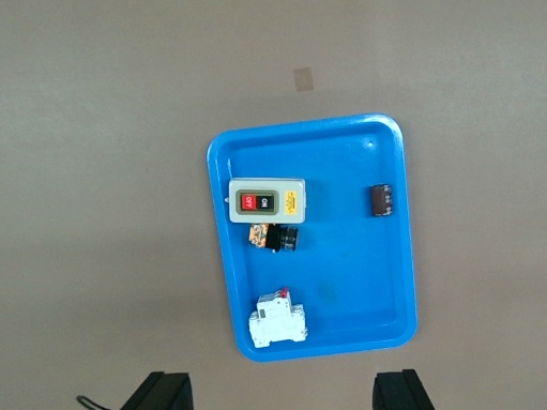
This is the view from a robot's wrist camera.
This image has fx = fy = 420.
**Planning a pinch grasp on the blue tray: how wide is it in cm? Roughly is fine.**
roughly 26 cm

